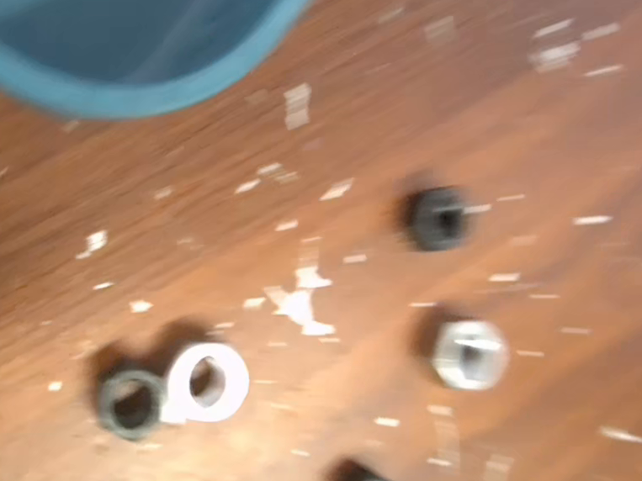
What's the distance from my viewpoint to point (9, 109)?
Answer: About 15.6 cm.
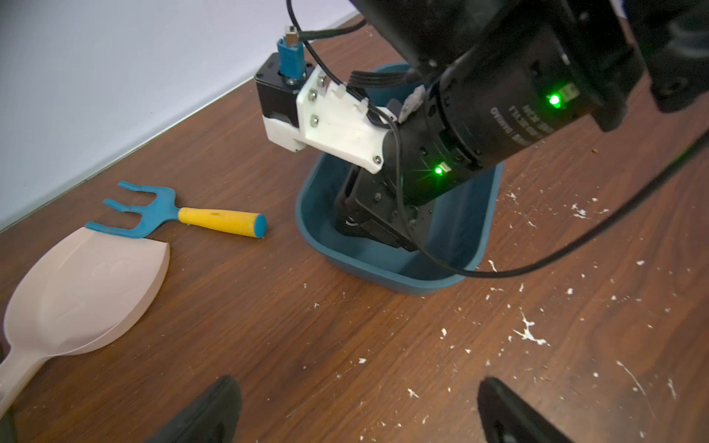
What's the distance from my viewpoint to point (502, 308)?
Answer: About 23.8 cm.
